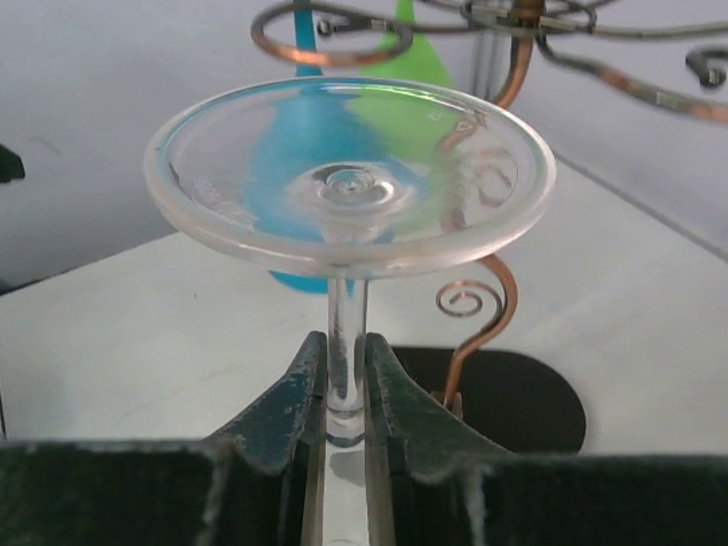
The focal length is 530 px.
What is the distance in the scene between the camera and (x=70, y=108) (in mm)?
553

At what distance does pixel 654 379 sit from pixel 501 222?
0.47m

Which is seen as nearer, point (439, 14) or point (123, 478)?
point (123, 478)

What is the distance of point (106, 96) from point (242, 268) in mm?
237

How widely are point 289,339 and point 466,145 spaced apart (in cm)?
42.5

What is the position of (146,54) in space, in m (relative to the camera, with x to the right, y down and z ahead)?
(-0.235, -0.235, 0.562)

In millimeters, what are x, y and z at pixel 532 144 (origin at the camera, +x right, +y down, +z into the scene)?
(32, -24, 100)

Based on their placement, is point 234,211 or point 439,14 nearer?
point 234,211

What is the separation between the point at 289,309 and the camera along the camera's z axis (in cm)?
53.4

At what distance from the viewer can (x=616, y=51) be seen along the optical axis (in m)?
0.63

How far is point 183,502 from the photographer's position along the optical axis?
3.2 cm

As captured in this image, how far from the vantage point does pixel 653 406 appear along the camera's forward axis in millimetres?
448

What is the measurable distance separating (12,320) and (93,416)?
0.557 ft

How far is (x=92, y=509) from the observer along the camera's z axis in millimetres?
31

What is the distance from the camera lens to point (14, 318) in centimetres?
53.1

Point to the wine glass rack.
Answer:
(532, 15)

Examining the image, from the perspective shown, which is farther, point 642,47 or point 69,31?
point 642,47

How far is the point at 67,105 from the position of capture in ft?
1.80
